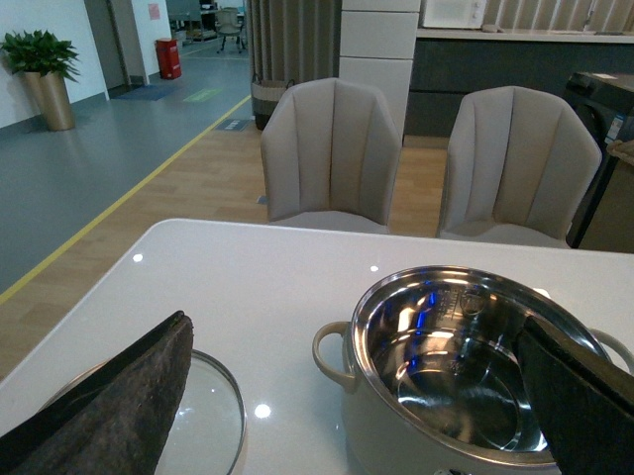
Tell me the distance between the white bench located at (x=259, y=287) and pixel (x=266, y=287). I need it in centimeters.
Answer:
~1.4 centimeters
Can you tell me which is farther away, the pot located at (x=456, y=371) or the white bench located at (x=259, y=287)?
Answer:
the white bench
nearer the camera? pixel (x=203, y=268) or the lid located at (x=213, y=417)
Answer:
the lid located at (x=213, y=417)
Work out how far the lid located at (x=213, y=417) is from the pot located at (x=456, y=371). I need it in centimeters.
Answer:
~29.1 centimeters
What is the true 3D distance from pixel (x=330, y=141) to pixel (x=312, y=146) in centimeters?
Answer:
~6.9 centimeters
